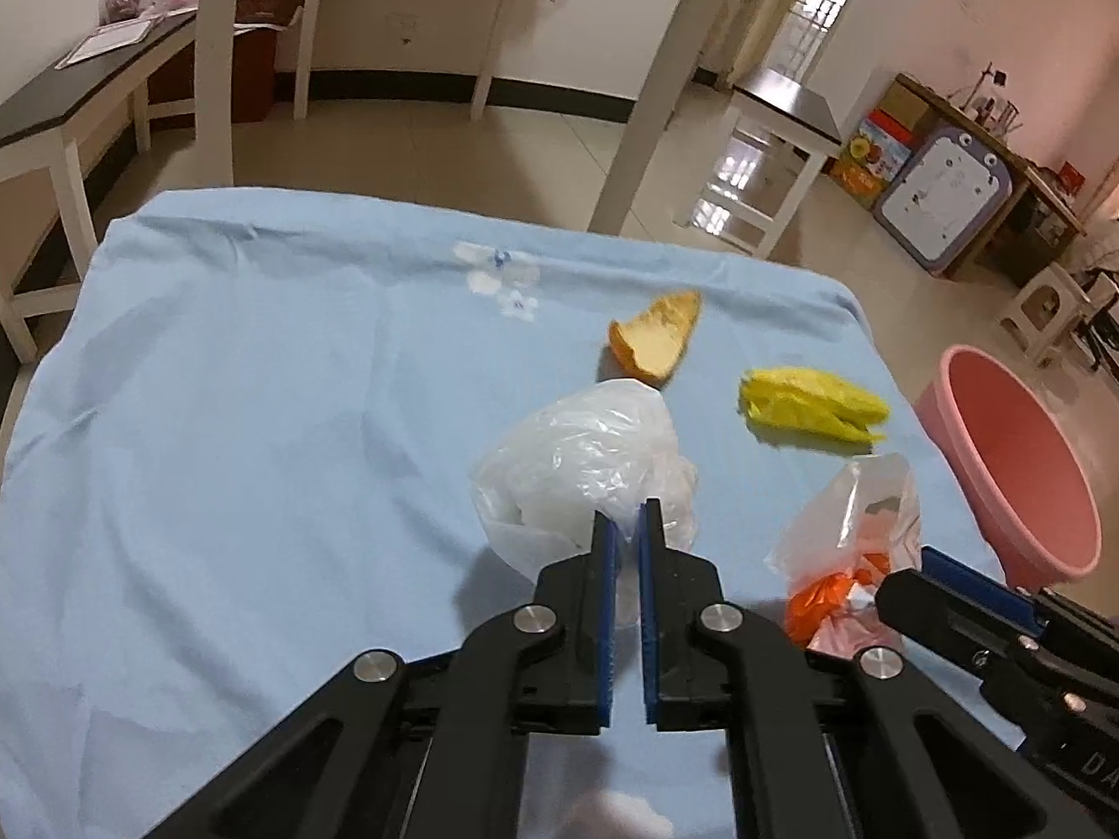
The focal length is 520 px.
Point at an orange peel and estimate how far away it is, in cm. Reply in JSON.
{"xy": [658, 334], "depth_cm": 28.0}
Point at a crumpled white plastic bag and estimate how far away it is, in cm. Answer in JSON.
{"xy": [578, 464], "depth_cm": 13.3}
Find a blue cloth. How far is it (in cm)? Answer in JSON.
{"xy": [230, 419], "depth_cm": 16.4}
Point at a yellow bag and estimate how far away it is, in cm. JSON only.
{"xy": [812, 407], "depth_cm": 26.4}
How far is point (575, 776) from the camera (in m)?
0.131
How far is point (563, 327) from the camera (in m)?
0.269
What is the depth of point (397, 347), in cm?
22.1
